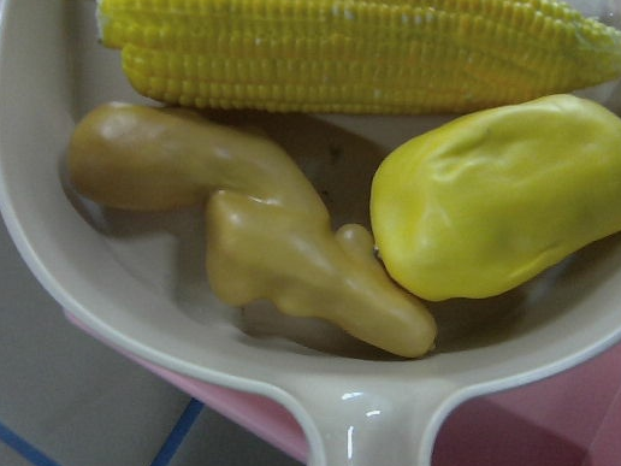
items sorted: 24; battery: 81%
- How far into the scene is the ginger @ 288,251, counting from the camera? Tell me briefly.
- Looks like 17.2 cm.
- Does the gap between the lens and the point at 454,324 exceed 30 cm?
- No
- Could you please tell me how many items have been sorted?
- 24 items have been sorted.
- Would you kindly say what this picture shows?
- It shows a close view of a pale dish holding what look like an ear of corn, a piece of ginger and a glossy yellow rounded item.
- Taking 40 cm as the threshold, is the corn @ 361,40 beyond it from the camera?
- No
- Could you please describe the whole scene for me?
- A pale, off-white dish with a handle holds a yellow ear of corn, a knobbly tan object that looks like ginger root, and a smooth, bright yellow rounded object. The dish rests on something pink, and a grey surface with blue lines shows at the lower left.
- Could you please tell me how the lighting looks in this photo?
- Rather dim, with soft highlights.
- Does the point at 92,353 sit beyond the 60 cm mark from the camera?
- No
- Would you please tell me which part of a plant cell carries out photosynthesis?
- The chloroplast.
